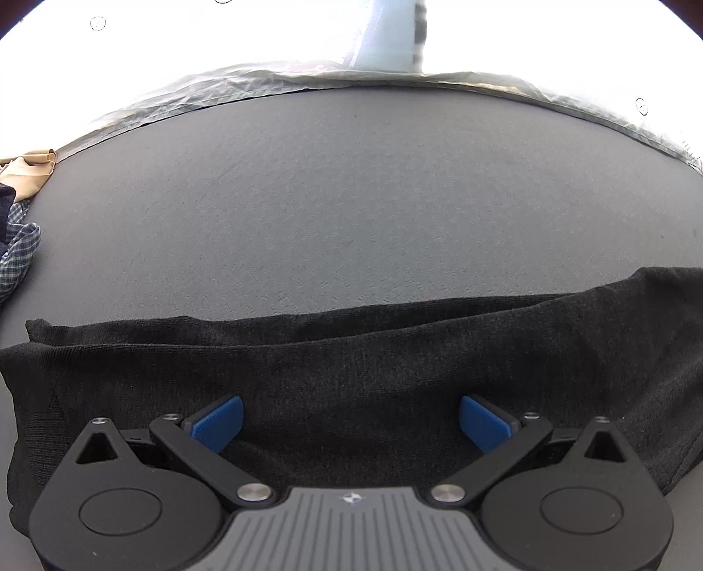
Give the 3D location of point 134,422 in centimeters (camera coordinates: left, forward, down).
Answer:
(10.6, 12.9, 5.1)

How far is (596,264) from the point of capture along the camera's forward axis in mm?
188

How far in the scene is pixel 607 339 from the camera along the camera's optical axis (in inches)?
5.68

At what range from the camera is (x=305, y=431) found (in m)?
0.14

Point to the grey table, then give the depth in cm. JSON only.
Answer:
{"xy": [351, 197], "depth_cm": 22.2}

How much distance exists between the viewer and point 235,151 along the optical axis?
10.43 inches

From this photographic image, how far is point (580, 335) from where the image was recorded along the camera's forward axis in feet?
0.48

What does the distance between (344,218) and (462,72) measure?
0.27m

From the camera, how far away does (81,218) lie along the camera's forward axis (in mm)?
252

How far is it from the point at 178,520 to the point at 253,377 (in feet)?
0.33

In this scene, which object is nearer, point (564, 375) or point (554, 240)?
point (564, 375)

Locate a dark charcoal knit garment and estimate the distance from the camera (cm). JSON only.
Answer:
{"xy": [351, 364], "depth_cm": 15.3}

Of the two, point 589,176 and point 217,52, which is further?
point 217,52

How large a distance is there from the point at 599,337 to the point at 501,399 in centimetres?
7.3

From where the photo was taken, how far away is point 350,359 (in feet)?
0.51

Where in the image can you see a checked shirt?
(16,259)

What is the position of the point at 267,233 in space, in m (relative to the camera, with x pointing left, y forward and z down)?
(0.056, 0.212, -0.057)

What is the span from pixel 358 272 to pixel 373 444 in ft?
0.33

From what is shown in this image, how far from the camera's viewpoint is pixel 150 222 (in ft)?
0.76

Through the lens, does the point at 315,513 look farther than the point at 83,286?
No
